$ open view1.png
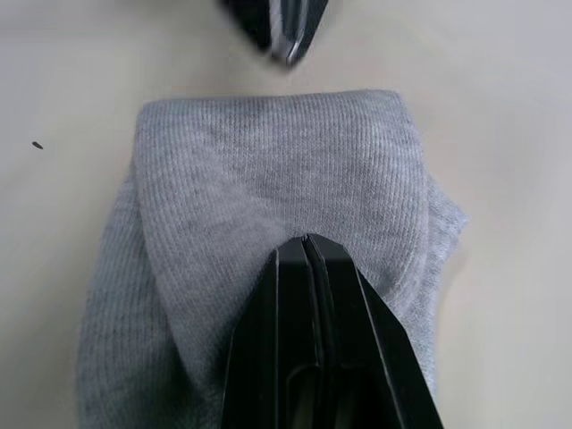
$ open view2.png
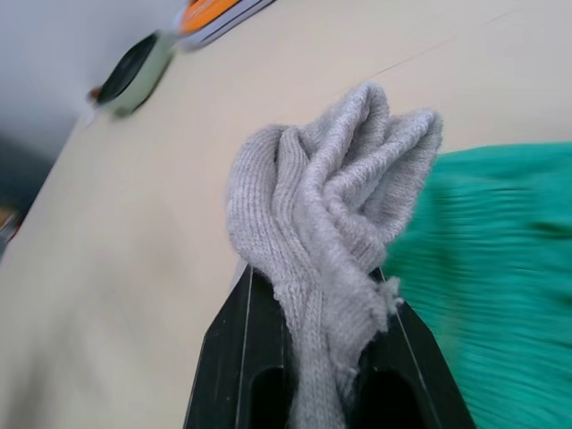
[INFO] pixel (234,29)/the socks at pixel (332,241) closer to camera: socks at pixel (332,241)
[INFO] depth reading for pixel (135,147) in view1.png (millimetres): 94
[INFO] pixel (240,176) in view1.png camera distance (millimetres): 100
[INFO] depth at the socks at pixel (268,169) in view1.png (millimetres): 103
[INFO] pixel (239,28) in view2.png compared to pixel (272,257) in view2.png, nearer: pixel (272,257) in view2.png
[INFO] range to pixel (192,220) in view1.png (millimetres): 85
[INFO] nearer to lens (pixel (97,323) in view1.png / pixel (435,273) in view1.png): pixel (97,323) in view1.png
